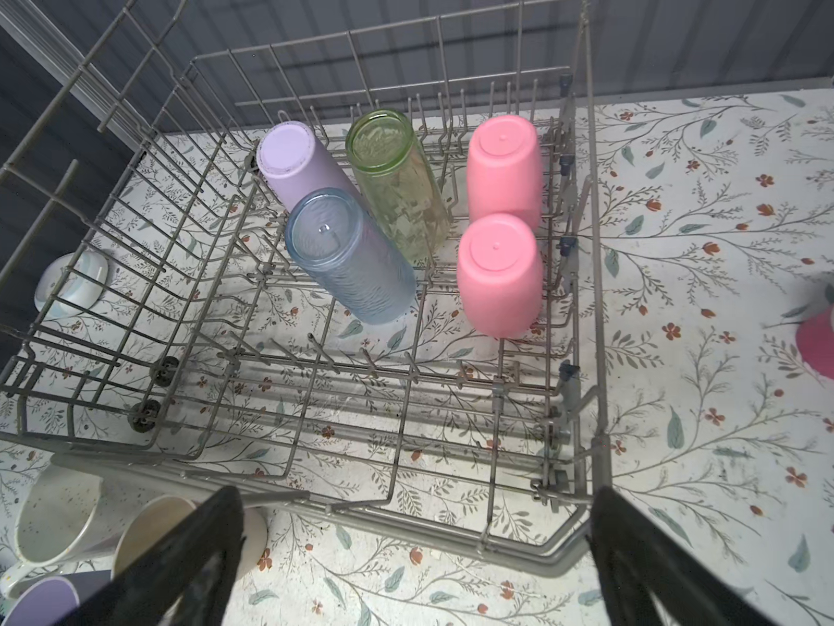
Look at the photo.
With 19 in more along my pointing direction, would I still be short of the translucent blue cup seen at (339, 246)?

no

How far forward until the jaws are level with the pink cup seen at (503, 153)? A rough figure will do.

10 in

Which way, and how far, should the hand shift sideways to be centered on the pink cup seen at (503, 153)? A rough figure will do.

right: 3 in

Left or right: where is the translucent blue cup seen at (339, 246) relative to the jaws?

left

In the camera's picture, would you move the gripper up or down to point at the pink cup seen at (503, 153)?

up

